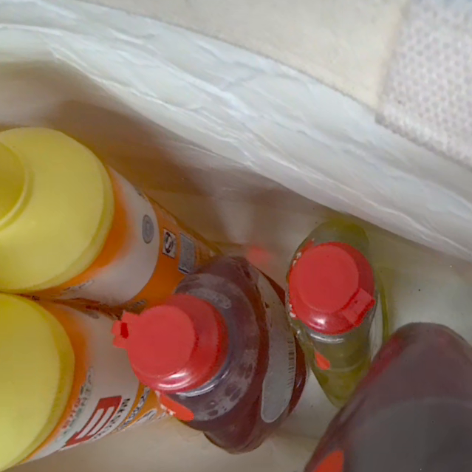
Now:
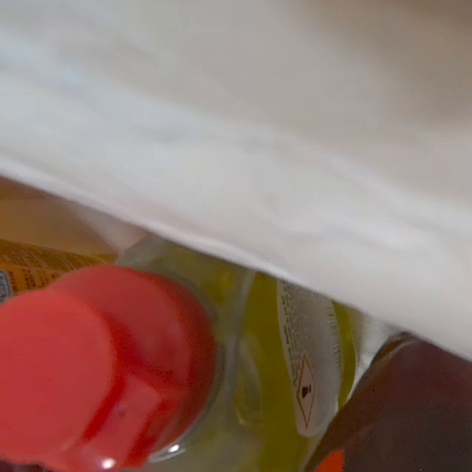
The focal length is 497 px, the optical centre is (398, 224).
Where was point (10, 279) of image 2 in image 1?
[194, 246]
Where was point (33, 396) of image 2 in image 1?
[323, 290]
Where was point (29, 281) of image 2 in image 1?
[201, 250]
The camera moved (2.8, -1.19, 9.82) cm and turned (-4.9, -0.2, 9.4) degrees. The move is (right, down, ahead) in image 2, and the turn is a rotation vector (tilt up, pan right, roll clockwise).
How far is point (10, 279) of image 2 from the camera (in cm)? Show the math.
Match in image 1: (194, 246)
Lens distortion: small
With the camera's turn undone = (194, 246) rotated by (4.9, 0.2, -9.4) degrees = (199, 236)
Parallax in x = 199 − 10 = 189 px
Pixels from centre = 199 − 398 = -199 px
Depth = (focal length × move right − pixels from centre × move ahead) / parallax = (497 × 2.8 − (-199) × 9.82) / 189 = (1391.6 − (-1954.18)) / 189 = 3345.78 / 189 = 17.7 cm
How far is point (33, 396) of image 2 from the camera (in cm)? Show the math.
Match in image 1: (323, 290)
Lens distortion: small, but non-square pixels can throw off triangulation
Estimated depth ≈ 6.8 cm
